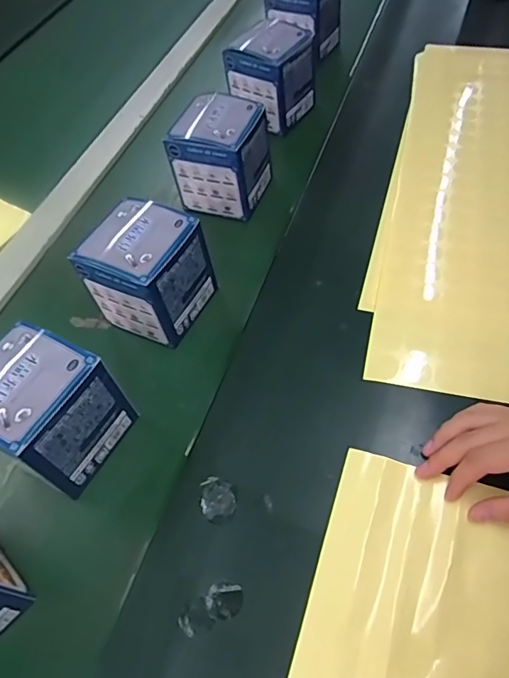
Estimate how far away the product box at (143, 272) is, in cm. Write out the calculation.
Edge pixels: (94, 229), (203, 308)
Physical size ≈ 12.1 cm
Size in pixels = √((203 − 94)² + (308 − 229)²) = 135 px
Focal length ≈ 500 px
Depth = focal length × physical size ÷ size in pixels = 500 × 12.1 ÷ 135 = 44.8 cm
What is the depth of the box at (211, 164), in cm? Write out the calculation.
Edge pixels: (217, 92), (217, 216)
Physical size ≈ 13.3 cm
Size in pixels = 216 − 92 = 124 px
Depth = focal length × physical size ÷ size in pixels = 500 × 13.3 ÷ 124 = 53.6 cm
